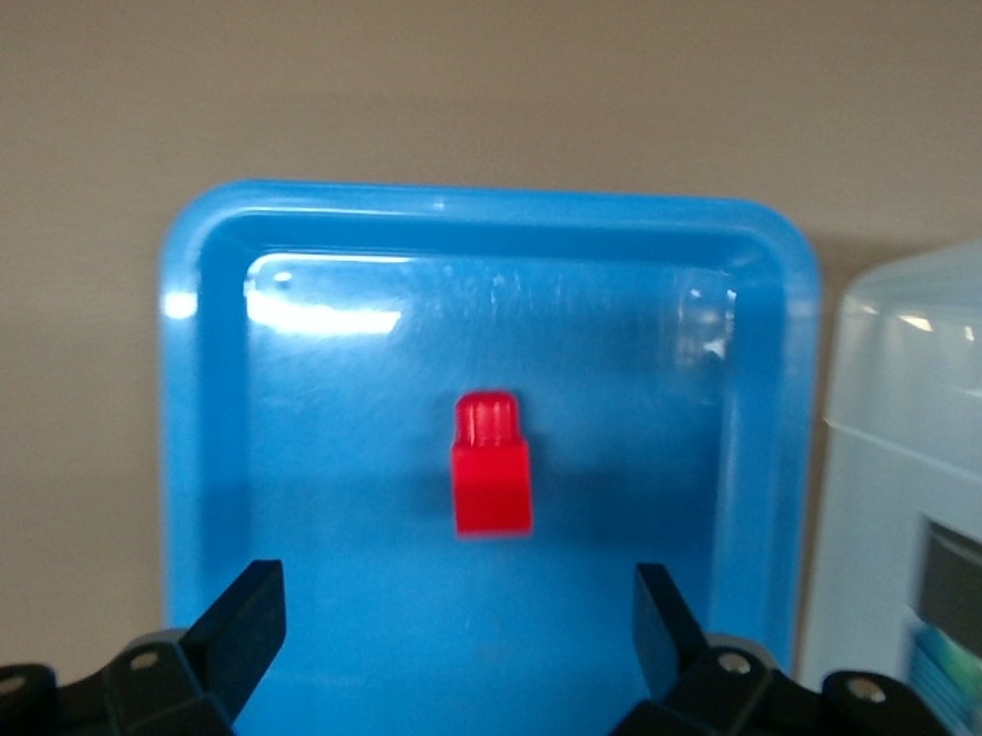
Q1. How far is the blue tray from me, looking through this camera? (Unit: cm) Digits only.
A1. 25.7

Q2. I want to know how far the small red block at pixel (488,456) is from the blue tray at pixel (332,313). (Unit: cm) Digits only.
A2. 9.3

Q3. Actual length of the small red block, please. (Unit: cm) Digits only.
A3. 5.7

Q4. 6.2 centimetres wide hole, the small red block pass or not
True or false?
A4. true

